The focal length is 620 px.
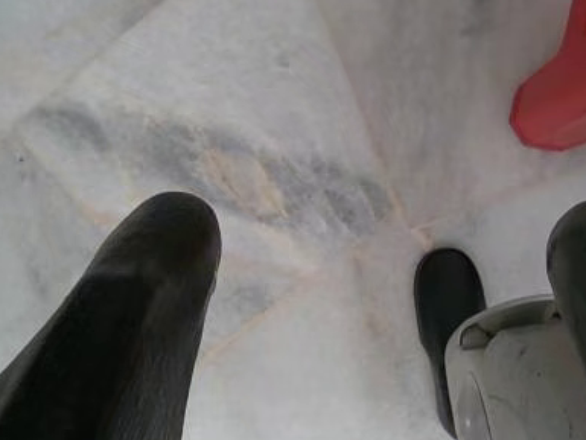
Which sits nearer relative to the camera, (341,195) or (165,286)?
(165,286)

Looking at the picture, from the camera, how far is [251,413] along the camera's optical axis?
66.0 centimetres

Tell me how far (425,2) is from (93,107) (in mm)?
370

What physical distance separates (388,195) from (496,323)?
1.246 ft

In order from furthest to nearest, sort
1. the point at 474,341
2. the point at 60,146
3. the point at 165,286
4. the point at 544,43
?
the point at 60,146 → the point at 544,43 → the point at 474,341 → the point at 165,286

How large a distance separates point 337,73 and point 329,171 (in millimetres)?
103

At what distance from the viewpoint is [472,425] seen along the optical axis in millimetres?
258

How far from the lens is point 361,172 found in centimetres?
64.2

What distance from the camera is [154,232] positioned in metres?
0.092

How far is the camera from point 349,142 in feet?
2.109

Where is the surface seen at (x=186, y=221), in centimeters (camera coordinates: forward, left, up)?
(9.8, 1.6, 0.0)

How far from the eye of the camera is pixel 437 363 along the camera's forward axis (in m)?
0.628

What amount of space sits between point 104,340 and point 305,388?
60.9 centimetres

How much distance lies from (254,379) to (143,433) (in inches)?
23.95

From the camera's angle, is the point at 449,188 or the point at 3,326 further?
the point at 3,326

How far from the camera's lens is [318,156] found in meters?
0.647

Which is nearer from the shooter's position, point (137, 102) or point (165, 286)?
point (165, 286)

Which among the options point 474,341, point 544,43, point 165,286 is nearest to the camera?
point 165,286

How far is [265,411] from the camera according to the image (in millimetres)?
658

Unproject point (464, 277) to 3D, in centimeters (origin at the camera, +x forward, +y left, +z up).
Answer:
(62.2, -17.7, -5.9)

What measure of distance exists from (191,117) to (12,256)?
0.245 metres

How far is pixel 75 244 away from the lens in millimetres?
682

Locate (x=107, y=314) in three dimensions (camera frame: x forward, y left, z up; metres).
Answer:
(0.070, 0.020, -0.010)
